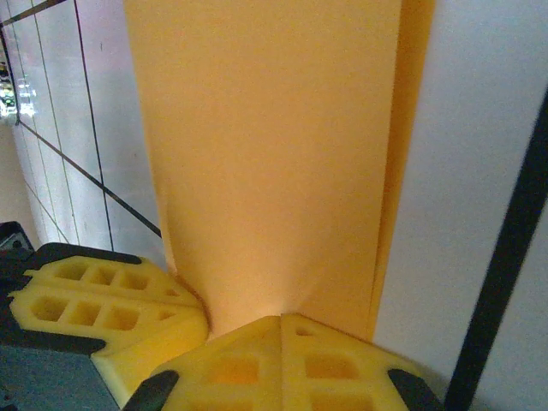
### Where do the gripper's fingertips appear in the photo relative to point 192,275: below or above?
Below.

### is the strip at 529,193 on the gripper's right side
Yep.

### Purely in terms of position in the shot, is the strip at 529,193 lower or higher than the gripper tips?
Higher.

